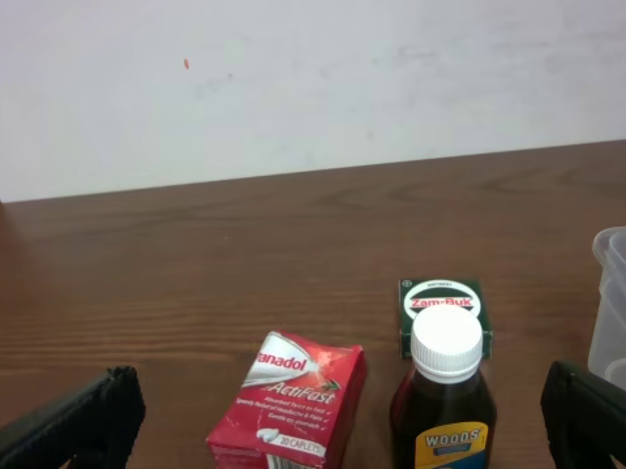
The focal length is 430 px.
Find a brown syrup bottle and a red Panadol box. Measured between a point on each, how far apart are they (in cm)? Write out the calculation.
Brown syrup bottle: at (445, 396), depth ≈ 18.4 cm
Red Panadol box: at (291, 404), depth ≈ 24.7 cm
Offset across the image ≈ 7.8 cm
Depth offset = 24.7 - 18.4 = 6.3 cm
Total distance = √(offset across the image² + depth offset²) = √(7.8² + 6.3²) = 10.0 cm
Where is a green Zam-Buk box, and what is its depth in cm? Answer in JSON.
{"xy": [444, 291], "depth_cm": 32.8}
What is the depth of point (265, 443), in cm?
23.1
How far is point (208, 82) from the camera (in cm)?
55.5
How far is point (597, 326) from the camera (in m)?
0.25
